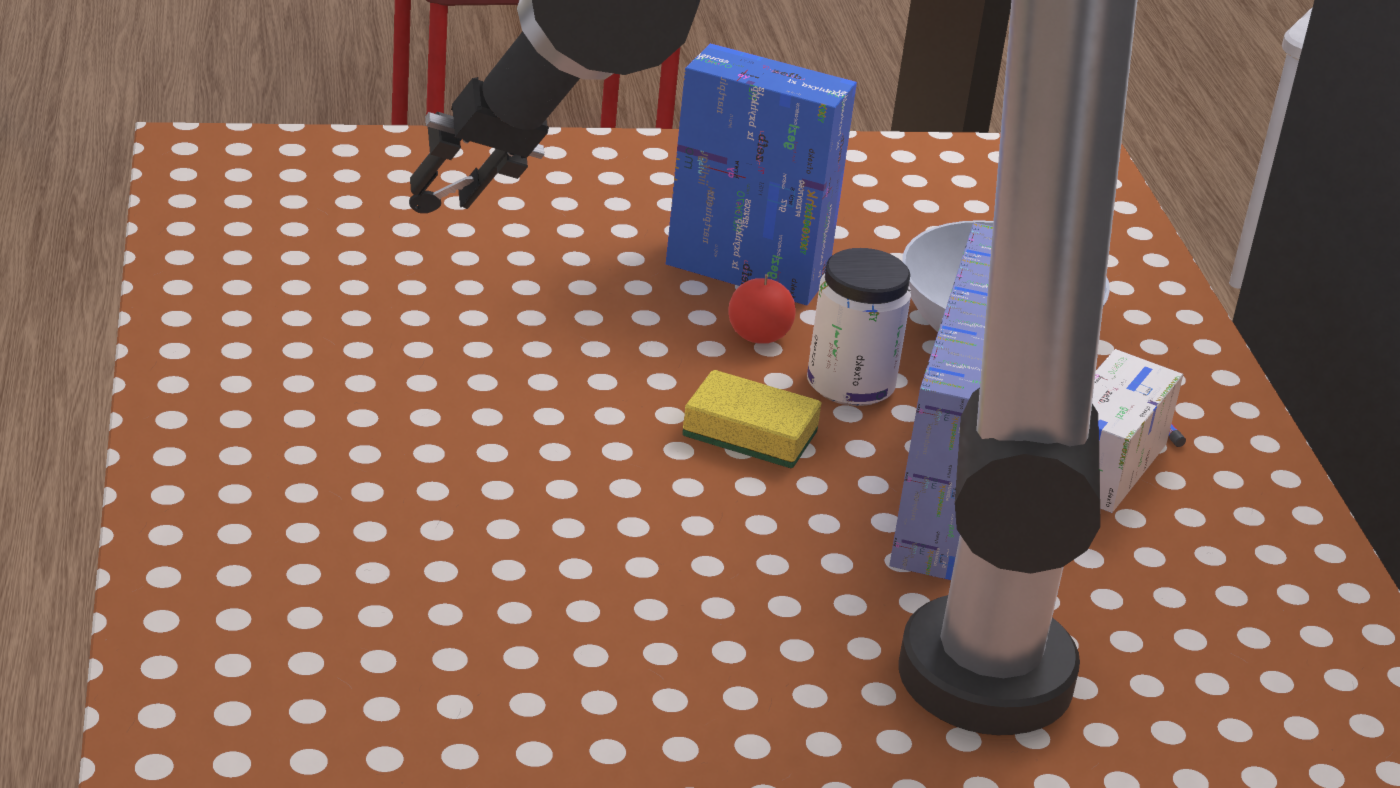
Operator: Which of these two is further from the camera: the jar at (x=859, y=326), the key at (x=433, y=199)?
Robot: The jar
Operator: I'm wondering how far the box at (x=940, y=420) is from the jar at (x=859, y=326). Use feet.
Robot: About 0.8 feet
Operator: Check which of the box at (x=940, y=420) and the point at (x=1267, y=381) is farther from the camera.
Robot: The point at (x=1267, y=381)
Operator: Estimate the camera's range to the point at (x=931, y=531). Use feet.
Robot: About 6.3 feet
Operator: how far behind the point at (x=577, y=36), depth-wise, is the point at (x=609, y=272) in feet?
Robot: About 2.7 feet
